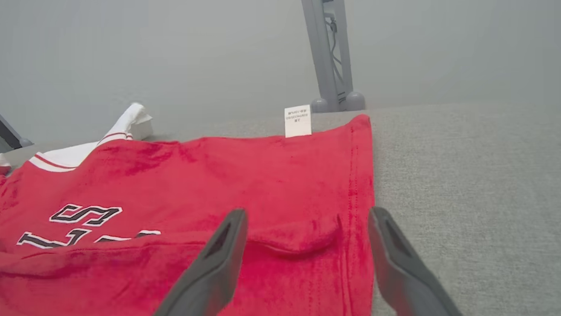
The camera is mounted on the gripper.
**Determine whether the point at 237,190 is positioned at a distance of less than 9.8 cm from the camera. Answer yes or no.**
No.

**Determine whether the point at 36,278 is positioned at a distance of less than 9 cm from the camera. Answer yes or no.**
No.

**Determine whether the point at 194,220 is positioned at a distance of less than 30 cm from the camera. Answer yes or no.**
Yes.

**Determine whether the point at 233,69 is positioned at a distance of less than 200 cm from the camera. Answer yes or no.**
Yes.

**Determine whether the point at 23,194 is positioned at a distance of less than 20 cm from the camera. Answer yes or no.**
No.

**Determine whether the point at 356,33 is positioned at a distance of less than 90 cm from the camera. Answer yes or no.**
Yes.

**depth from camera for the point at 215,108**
73 cm.

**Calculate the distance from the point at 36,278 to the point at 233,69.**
54 cm.

